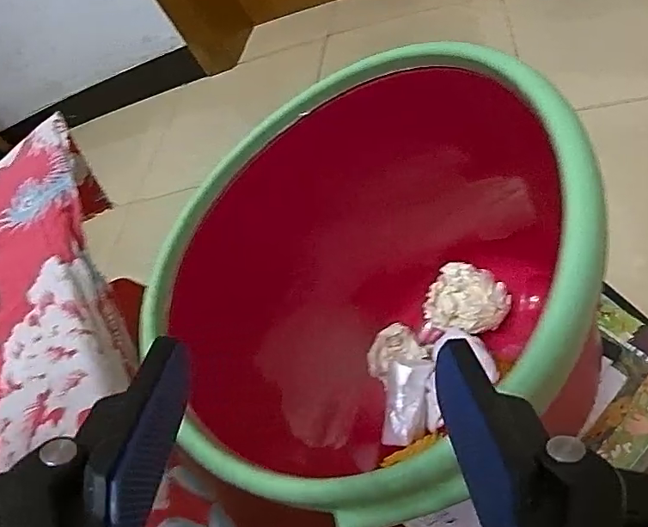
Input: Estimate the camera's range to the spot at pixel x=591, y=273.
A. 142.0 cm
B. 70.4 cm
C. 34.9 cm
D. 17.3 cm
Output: D
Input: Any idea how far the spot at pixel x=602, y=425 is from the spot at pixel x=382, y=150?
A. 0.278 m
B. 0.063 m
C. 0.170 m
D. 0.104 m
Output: A
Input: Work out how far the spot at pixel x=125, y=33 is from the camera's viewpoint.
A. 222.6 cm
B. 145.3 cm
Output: B
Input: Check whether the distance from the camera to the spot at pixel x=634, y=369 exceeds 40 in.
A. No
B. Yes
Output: A
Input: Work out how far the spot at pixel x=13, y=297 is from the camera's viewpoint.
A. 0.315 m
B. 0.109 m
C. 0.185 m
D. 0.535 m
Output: A
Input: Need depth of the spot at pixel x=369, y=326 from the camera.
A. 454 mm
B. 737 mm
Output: A
